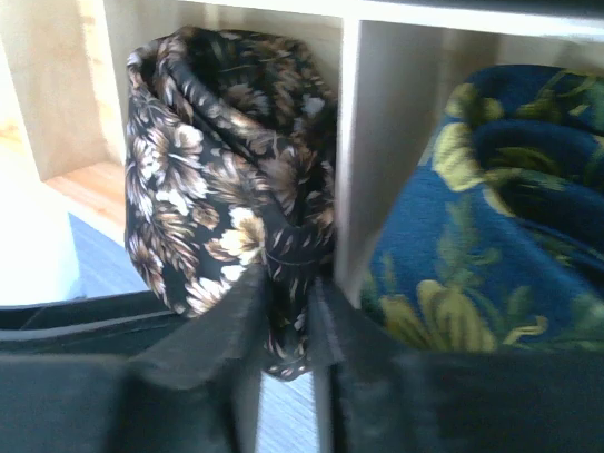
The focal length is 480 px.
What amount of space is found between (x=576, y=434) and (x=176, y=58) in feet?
0.459

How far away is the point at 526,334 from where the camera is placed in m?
0.080

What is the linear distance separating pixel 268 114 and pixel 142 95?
0.039 metres

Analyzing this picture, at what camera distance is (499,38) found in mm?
121

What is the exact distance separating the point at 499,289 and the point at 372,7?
62 mm

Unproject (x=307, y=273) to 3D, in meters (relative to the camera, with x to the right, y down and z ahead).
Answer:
(0.002, 0.013, 0.131)

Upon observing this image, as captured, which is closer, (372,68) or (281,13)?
(372,68)

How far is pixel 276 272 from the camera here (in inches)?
5.04

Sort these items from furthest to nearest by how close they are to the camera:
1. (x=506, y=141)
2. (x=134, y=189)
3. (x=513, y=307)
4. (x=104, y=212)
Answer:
(x=104, y=212) → (x=134, y=189) → (x=506, y=141) → (x=513, y=307)

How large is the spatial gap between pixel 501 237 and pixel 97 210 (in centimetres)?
22.0

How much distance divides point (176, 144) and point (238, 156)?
0.022 m

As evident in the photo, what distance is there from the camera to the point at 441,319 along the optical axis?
3.74 inches

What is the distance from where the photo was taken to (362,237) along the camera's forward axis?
0.134 meters

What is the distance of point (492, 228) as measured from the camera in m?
0.081

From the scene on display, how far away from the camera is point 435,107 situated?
139mm

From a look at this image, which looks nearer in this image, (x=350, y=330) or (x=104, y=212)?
(x=350, y=330)

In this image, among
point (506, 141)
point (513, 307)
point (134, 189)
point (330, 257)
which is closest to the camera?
point (513, 307)

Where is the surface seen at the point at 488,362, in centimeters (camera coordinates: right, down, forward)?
(1.5, 1.1, 3.9)

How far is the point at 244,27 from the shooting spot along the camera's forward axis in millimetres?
185

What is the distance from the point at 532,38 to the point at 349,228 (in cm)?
6.4

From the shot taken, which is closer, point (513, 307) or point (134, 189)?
point (513, 307)

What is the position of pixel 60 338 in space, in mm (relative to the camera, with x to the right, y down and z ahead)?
(-76, 35, 151)

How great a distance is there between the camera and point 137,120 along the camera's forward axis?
0.149 meters
